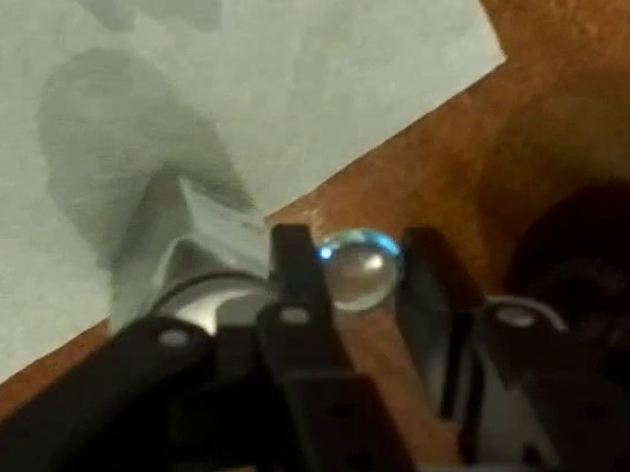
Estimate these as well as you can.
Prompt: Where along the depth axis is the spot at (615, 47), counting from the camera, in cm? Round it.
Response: About 31 cm

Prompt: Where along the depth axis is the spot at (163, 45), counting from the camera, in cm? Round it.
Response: About 27 cm

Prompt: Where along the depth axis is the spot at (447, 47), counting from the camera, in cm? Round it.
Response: About 29 cm

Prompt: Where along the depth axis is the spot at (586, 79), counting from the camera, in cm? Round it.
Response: About 31 cm

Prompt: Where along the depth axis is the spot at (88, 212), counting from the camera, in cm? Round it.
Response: About 28 cm

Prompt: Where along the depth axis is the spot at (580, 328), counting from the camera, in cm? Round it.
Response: About 28 cm

